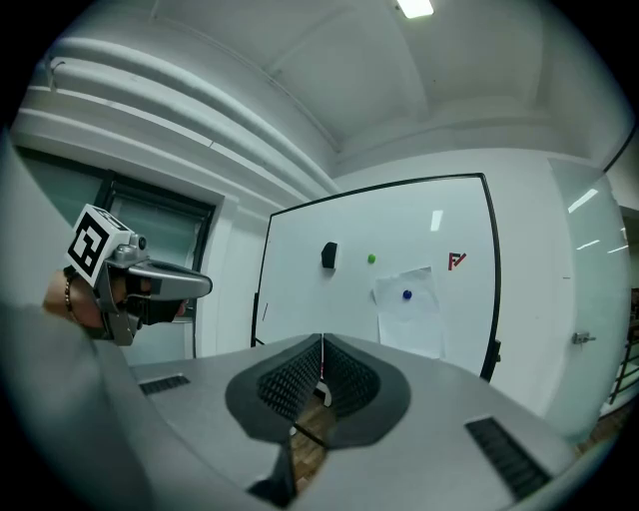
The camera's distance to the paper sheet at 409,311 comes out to forty-five centimetres.
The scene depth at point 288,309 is seventy-eight centimetres.
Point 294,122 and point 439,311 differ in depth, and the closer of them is point 439,311.
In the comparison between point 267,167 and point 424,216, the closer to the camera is point 424,216.
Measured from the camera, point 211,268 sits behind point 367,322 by thirty-five centimetres.
